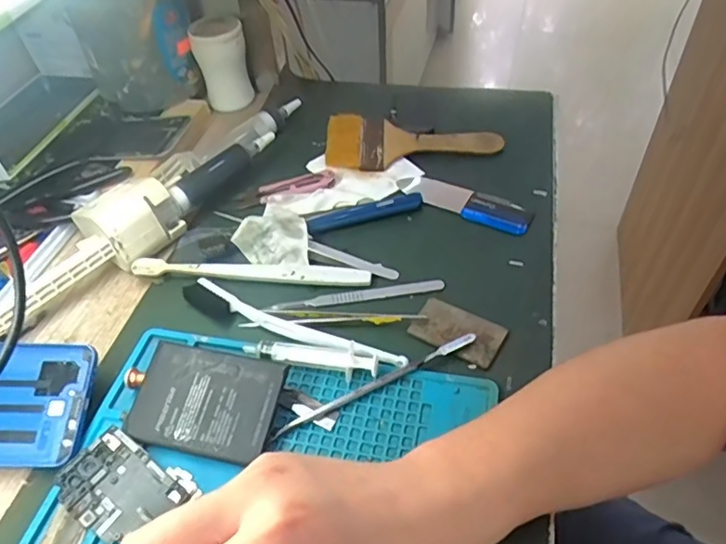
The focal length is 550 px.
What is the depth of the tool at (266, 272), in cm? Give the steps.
Edge pixels: (130, 266), (372, 278)
True span across the view ≈ 18.4 cm
Apparent span = √((372 − 130)² + (278 − 266)²) = 242 px
Distance from the camera = focal length × true span / apparent span = 550 × 18.4 / 242 = 41.8 cm
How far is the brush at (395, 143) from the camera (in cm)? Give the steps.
Edge pixels: (326, 132), (500, 151)
True span across the view ≈ 16.6 cm
Apparent span = √((500 − 326)² + (151 − 132)²) = 175 px
Distance from the camera = focal length × true span / apparent span = 550 × 16.6 / 175 = 52.2 cm
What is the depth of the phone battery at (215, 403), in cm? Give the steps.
Edge pixels: (140, 388), (273, 417)
True span across the view ≈ 8.5 cm
Apparent span = √((273 − 140)² + (417 − 388)²) = 136 px
Distance from the camera = focal length × true span / apparent span = 550 × 8.5 / 136 = 34.4 cm
